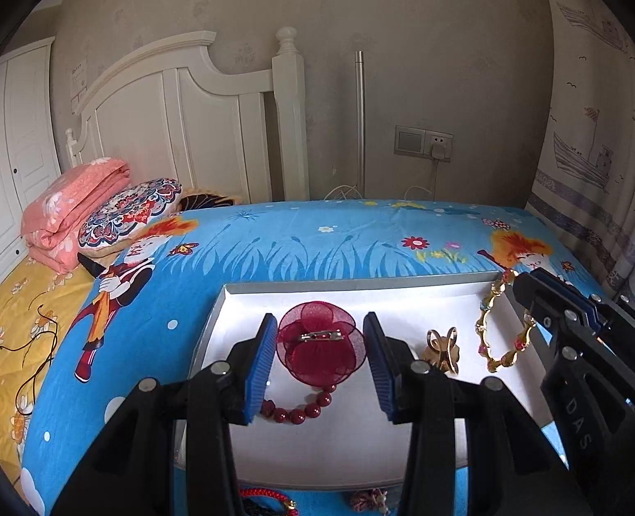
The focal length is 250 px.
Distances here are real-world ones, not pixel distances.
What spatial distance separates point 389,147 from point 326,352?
0.713m

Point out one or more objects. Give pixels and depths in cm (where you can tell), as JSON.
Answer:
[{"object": "gold ring", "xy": [443, 349]}, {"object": "dark red flower brooch", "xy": [322, 345], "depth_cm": 10.5}, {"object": "red cord bracelet", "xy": [268, 501]}, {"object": "white floor", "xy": [239, 312], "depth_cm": 22.7}, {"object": "white headboard", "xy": [190, 123], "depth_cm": 71.0}, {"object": "gold beaded bracelet", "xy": [503, 329]}]

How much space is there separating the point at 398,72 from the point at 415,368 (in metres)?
0.750

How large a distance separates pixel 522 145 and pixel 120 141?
1.567 m

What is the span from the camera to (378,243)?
13.16 inches

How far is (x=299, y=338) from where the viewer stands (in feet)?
0.352

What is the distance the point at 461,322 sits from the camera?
0.213m

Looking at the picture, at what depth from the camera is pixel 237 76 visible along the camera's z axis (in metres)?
0.590

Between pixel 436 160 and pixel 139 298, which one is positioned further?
pixel 436 160

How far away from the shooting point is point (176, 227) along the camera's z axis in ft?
1.264

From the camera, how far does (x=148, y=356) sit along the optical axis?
0.196 metres

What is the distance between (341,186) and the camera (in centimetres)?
77.6

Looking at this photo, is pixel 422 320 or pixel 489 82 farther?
pixel 489 82

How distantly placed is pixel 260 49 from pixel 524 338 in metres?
0.879

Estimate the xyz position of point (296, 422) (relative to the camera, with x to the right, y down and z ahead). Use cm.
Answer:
(-1.5, 11.4, 14.9)

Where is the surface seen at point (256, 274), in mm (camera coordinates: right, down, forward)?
(-72, 20, 294)

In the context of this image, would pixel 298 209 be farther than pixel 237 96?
No

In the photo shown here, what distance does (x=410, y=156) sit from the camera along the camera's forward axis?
67.9cm
